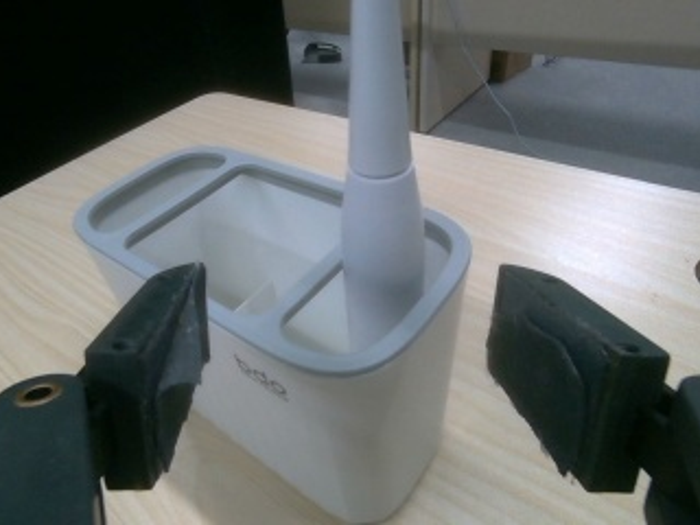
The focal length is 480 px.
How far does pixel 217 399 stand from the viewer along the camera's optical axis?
7.53 inches

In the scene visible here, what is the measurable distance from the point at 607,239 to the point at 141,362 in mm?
328

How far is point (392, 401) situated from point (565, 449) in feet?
0.209

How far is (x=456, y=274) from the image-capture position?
0.471ft

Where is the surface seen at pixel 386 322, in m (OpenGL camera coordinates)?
(0.011, -0.018, -0.145)

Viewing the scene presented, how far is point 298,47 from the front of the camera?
8.145ft

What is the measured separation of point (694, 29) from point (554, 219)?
1194mm

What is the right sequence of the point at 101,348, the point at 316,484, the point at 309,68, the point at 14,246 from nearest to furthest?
the point at 101,348
the point at 316,484
the point at 14,246
the point at 309,68

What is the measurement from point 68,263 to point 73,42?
552 millimetres

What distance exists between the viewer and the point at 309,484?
0.620ft

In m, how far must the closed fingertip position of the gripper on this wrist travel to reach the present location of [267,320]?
0.032

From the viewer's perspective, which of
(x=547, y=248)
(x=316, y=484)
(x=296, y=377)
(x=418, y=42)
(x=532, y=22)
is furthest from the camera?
(x=418, y=42)

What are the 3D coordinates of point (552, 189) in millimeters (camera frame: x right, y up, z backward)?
(152, 55, -374)

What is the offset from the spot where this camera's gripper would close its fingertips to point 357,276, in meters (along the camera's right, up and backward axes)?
(0.004, 0.002, -0.025)

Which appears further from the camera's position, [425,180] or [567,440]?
[425,180]

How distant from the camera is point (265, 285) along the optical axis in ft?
0.829

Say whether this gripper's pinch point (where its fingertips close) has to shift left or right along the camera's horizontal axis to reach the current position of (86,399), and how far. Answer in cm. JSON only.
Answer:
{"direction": "left", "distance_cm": 3.4}

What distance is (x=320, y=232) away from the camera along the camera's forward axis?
208mm

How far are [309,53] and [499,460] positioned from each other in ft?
7.894

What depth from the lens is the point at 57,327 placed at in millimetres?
292

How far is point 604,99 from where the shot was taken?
5.909 feet

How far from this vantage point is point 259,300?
24.5 centimetres

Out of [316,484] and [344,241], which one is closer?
[344,241]

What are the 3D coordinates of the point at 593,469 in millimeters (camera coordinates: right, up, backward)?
(36, -31, -74)

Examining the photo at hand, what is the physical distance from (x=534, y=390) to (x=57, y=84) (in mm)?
839

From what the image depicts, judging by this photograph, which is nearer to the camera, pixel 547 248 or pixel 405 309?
pixel 405 309

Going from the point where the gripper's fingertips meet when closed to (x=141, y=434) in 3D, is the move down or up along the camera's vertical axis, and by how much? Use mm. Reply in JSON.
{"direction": "down", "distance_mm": 18}
